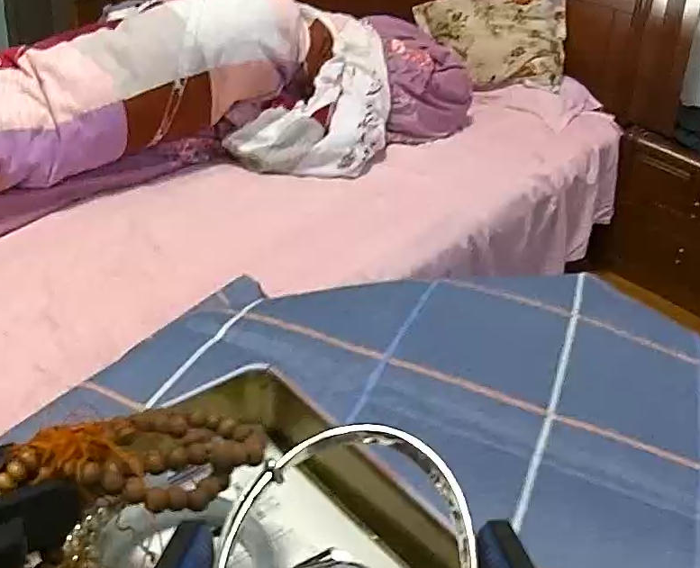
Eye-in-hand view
Let me know the depth of the blue checked cloth at x=669, y=459. 24.2 cm
